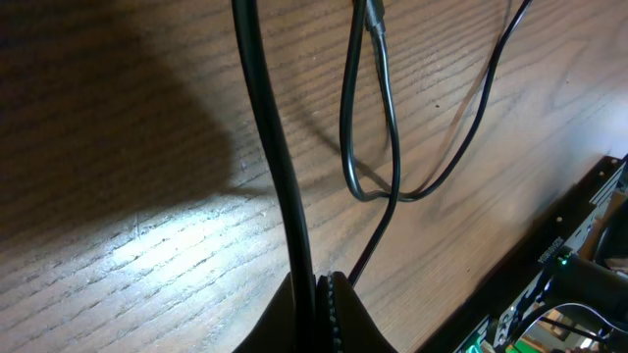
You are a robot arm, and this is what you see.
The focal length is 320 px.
Q: Please determine whether the point at (607, 35) is closer to the camera than the point at (16, 282). Return JSON.
A: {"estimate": false}
Q: The point at (141, 115) and the point at (330, 126): which of them is farther from the lens? Return JSON.
A: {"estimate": "point at (330, 126)"}
Q: Can you tell how far the point at (440, 42) is from the camera in cm? Return JSON.
A: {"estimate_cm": 14.1}
Q: what's the real distance the point at (284, 106) to the point at (16, 282)
I need it in cm. Return JSON.
A: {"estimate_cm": 8.8}
Q: I'd like the distance from the camera to the point at (284, 106). I need it in cm. Return JSON.
A: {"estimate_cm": 10.8}
Q: Work out how far the point at (440, 42) is from the point at (607, 35). I need it in cm. Return JSON.
A: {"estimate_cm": 22.1}
